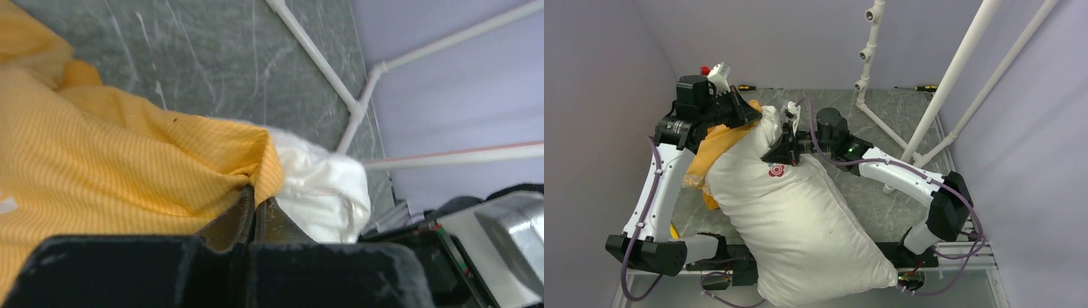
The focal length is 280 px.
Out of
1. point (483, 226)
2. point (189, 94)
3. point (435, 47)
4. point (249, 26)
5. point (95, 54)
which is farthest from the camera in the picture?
point (435, 47)

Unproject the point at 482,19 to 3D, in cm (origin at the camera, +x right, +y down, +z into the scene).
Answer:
(48.0, -31.1, 62.2)

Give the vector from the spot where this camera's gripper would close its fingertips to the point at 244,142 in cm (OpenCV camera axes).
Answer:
(-0.9, -2.5, 0.3)

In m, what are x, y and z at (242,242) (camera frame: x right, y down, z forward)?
(-0.008, 0.023, 0.075)

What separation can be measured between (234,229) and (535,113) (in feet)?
2.561

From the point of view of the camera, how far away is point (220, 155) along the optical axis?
155 mm

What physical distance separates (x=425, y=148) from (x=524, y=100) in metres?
0.243

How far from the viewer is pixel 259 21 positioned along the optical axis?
59.0 centimetres

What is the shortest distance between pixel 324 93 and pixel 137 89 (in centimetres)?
43.6

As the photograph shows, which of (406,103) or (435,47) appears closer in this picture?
(435,47)

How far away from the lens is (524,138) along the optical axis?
24.21 inches

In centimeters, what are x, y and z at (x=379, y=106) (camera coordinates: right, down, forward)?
(34.0, -15.4, 86.8)

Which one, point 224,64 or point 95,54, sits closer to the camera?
point 95,54

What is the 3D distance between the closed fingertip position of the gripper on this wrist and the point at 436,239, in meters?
0.110

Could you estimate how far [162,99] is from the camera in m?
0.453

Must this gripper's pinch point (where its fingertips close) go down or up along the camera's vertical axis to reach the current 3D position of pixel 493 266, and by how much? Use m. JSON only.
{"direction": "down", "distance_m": 0.045}

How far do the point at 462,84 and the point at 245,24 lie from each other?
1.798 ft

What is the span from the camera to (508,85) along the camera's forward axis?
0.615 meters

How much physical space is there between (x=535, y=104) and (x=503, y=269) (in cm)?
64.2

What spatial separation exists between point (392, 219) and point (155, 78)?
741 millimetres

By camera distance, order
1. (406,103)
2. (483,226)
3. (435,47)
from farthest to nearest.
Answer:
(406,103) → (435,47) → (483,226)

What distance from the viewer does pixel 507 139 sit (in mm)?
638

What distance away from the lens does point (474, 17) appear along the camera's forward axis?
633mm

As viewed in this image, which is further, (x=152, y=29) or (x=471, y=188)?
(x=471, y=188)

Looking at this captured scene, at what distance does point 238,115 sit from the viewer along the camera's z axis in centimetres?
53.8

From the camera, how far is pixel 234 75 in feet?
1.774

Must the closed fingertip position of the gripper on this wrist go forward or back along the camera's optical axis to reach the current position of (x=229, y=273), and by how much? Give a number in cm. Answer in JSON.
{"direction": "back", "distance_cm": 10.2}
